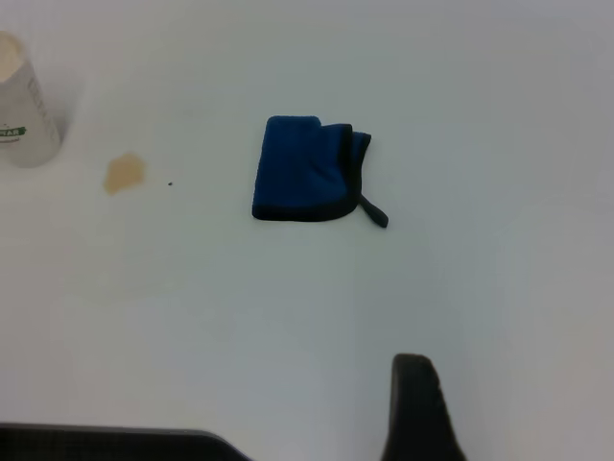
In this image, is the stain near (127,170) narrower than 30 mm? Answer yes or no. No.
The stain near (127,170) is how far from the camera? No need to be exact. The camera is 24 in from the stain near (127,170).
